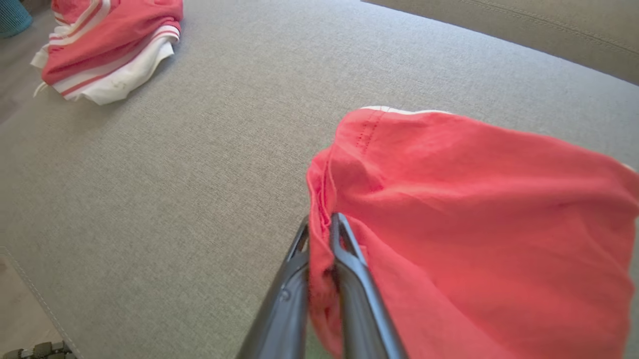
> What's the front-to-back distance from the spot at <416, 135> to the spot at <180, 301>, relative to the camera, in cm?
3.7 cm
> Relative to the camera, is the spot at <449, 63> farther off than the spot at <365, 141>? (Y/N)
Y
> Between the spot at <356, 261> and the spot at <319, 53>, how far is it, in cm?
25.2 cm
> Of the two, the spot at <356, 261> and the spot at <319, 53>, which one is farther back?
the spot at <319, 53>
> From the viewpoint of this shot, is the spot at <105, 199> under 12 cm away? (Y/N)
N
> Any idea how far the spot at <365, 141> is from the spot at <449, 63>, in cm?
17.6 cm
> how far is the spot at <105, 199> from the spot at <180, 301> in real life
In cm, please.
12.4 cm
